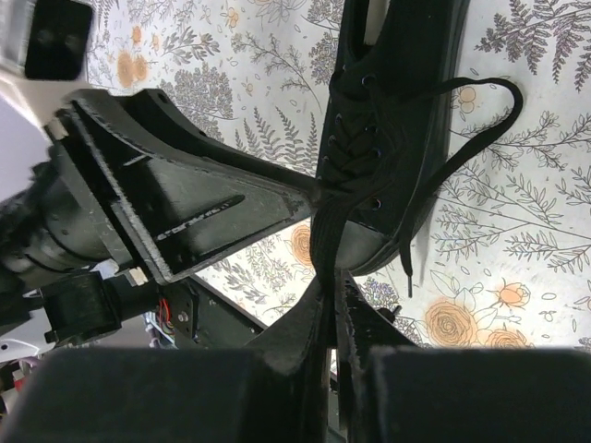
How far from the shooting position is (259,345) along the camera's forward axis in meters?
0.079

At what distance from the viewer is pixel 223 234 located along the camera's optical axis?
0.215 meters

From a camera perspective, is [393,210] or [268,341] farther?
[393,210]

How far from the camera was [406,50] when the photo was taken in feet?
0.732

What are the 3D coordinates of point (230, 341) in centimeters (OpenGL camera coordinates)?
(-7.8, -14.7, -49.6)

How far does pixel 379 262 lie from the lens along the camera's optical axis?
0.931 feet

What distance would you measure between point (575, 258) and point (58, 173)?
295 mm

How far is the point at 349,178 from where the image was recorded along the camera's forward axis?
265mm

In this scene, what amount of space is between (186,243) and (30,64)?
0.112m

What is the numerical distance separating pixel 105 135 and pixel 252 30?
22.3cm

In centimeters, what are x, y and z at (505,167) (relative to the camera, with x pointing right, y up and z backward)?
(13.2, 3.4, -23.8)

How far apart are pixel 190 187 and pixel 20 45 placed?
0.100 m

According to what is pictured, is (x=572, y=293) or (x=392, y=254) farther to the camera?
(x=392, y=254)

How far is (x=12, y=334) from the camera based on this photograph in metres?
0.447

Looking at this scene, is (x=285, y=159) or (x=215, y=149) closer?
(x=215, y=149)

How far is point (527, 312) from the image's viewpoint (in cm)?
24.5

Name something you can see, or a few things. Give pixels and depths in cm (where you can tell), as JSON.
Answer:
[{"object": "black lace", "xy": [327, 231]}, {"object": "shoe", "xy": [393, 111], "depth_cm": 23.5}]

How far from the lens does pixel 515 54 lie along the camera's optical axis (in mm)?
223
